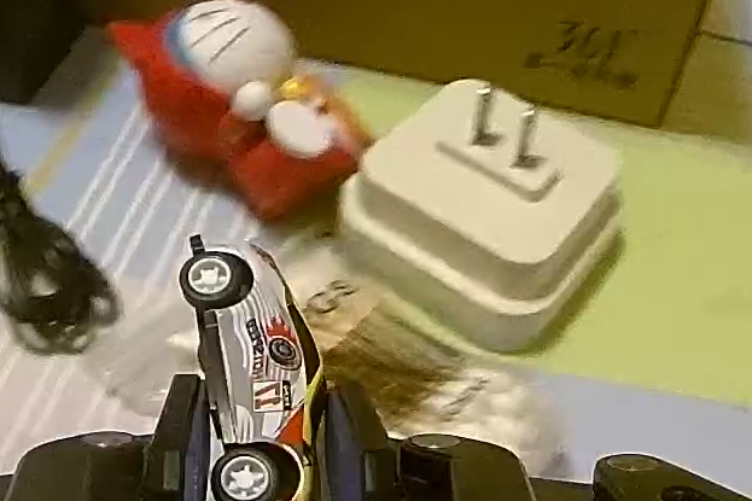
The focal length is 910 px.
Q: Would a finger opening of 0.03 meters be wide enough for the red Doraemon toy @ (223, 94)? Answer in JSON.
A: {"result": false}
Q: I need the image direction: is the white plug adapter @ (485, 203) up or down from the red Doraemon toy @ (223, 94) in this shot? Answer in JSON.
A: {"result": "down"}
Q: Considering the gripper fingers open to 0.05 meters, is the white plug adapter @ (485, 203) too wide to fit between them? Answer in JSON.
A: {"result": true}
